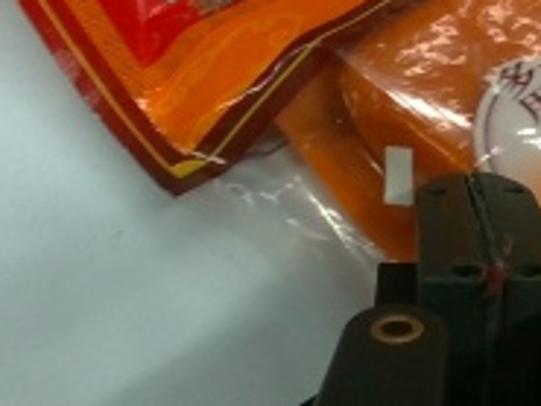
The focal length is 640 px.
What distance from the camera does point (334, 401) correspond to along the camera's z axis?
0.060 meters

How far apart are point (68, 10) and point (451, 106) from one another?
7.3 cm

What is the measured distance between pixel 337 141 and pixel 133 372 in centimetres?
5.3

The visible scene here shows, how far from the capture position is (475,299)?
71 millimetres

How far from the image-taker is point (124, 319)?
11.8 cm

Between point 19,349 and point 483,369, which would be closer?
point 483,369

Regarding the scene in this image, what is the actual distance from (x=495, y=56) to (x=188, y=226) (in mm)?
63

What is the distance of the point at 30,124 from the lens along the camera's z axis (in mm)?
135

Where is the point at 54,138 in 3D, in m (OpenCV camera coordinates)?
(-0.040, -0.012, 0.133)

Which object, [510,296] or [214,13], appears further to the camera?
[214,13]

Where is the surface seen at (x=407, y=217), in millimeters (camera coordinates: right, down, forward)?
(21, 2, 94)

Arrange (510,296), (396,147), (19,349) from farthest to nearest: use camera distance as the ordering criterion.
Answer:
(19,349) > (396,147) > (510,296)

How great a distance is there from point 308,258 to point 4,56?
0.245 ft

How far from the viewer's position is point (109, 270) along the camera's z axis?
0.400 ft

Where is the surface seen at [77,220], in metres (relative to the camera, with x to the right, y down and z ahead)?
(-0.034, 0.003, 0.126)

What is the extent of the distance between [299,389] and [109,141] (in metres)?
0.060

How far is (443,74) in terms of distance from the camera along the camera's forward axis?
0.095m

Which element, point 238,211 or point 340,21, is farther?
point 238,211

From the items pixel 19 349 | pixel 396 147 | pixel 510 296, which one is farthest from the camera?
pixel 19 349

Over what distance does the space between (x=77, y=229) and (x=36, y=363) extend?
0.024 meters

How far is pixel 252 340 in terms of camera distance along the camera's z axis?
0.114 meters

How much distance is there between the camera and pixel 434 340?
0.066 meters

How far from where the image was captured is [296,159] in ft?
0.360
